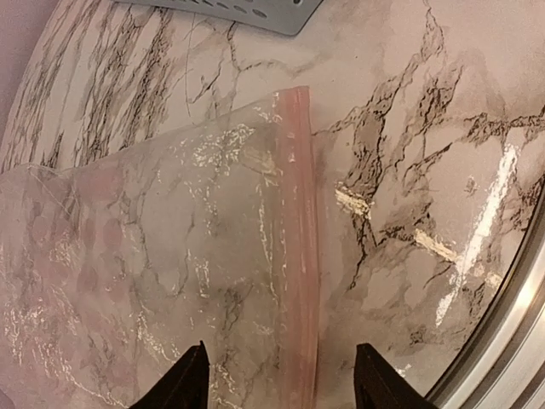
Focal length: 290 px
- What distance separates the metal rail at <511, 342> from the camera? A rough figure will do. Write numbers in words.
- four inches
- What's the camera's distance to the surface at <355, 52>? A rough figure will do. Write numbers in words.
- five inches
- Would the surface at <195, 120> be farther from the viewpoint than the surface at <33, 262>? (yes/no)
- no
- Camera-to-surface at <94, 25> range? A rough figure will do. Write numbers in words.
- ten inches
